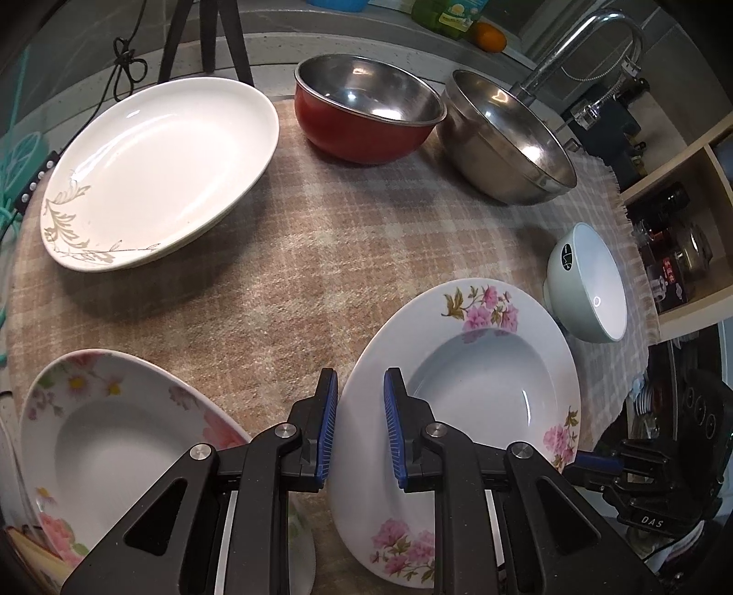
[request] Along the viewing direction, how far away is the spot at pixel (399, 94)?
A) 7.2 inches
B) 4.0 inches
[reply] A)
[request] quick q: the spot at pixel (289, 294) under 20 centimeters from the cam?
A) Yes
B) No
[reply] A)
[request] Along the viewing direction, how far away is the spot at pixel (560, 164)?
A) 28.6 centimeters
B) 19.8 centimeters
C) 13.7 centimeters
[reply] B)
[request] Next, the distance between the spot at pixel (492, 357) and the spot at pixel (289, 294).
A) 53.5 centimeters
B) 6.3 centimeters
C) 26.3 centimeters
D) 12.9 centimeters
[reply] D)
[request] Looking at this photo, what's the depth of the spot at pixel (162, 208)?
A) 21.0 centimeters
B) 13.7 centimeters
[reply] B)
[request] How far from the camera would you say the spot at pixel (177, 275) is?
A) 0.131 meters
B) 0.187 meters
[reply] A)
